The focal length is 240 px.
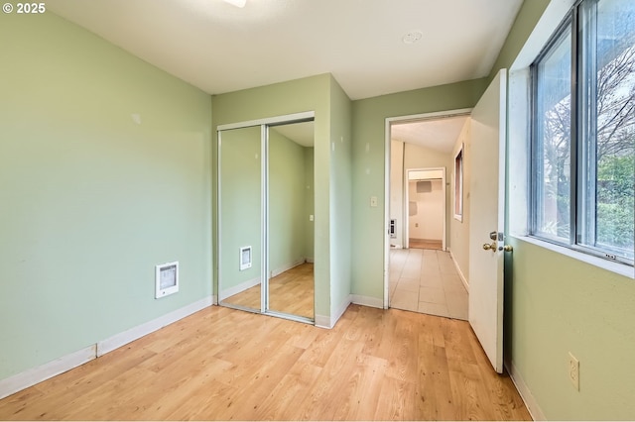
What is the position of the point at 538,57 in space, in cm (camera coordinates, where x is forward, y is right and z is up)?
(152, 140, 98)

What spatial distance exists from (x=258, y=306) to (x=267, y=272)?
43 cm

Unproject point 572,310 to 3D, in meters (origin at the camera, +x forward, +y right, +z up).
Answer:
(1.02, 1.09, -0.43)

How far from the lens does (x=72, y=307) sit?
1719 millimetres

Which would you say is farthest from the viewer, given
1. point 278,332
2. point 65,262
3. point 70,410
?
point 278,332

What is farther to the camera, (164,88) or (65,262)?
(164,88)

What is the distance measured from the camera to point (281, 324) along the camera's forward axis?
240 centimetres

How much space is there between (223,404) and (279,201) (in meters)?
2.23

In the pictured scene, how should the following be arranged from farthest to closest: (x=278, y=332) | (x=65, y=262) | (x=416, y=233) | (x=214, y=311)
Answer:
(x=416, y=233) > (x=214, y=311) > (x=278, y=332) > (x=65, y=262)

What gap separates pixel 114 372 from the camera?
1689 millimetres

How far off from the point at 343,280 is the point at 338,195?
97cm

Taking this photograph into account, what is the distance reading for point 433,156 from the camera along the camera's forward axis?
21.1 ft

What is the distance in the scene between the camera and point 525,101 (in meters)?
1.62

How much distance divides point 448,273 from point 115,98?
4.95 meters

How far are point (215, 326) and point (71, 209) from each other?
4.99 feet

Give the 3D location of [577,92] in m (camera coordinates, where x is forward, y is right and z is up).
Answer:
(1.13, 1.24, 0.56)

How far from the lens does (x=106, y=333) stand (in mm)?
1907

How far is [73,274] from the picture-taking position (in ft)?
5.67

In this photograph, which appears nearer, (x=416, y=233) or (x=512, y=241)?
(x=512, y=241)

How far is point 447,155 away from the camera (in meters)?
6.39

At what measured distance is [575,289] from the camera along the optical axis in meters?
1.00

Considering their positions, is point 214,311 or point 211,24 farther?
point 214,311

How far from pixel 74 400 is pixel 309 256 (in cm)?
238
